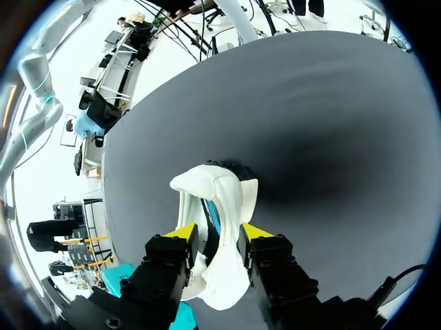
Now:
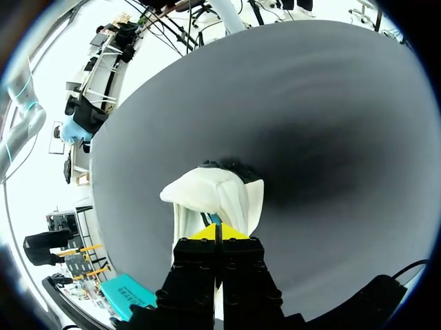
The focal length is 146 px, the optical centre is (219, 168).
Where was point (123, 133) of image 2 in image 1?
[137, 131]
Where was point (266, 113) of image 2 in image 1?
[265, 120]
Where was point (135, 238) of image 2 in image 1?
[141, 229]
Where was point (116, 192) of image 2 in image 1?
[126, 185]
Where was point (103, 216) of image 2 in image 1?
[112, 208]
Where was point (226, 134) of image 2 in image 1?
[230, 138]
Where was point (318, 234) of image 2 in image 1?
[308, 233]
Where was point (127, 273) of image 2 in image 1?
[129, 263]
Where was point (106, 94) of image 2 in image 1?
[120, 91]
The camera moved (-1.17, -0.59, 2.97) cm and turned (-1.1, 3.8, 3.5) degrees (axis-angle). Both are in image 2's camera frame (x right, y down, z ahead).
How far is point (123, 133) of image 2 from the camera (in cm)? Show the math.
In image 1: (137, 131)
Lens distortion: too large to triangulate
Depth ≈ 36.5 cm
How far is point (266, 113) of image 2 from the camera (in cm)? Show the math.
In image 1: (265, 120)
Lens distortion: too large to triangulate
Depth ≈ 18.9 cm
